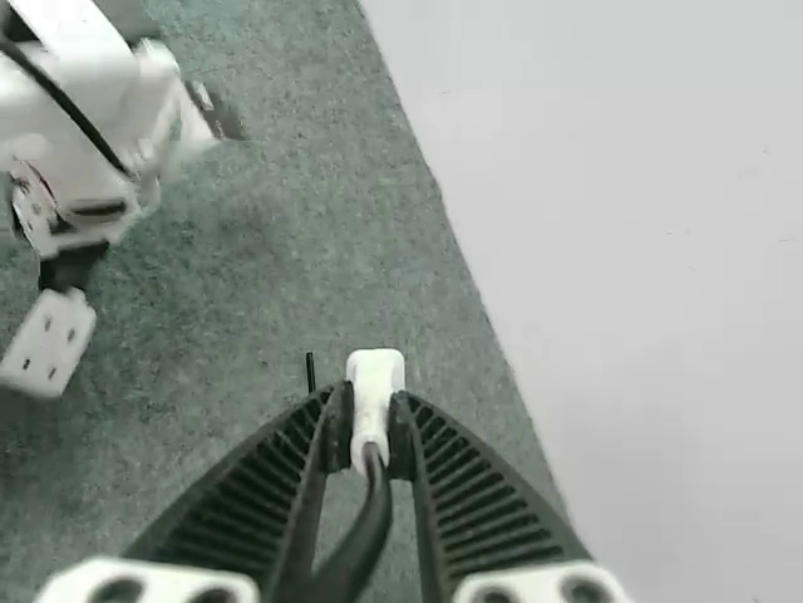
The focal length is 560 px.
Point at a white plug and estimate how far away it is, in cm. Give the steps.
Position in the image: (40, 361)
Edges: (24, 391), (78, 290)
Span in the image = sqrt((78 - 24)**2 + (391 - 290)**2) = 115 px
Real span ~ 6.2 cm
Depth = focal length * real span / span in the image = 560 * 6.2 / 115 = 30.2 cm
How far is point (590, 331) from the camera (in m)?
0.456
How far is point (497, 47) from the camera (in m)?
0.467
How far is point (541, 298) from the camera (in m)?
0.484
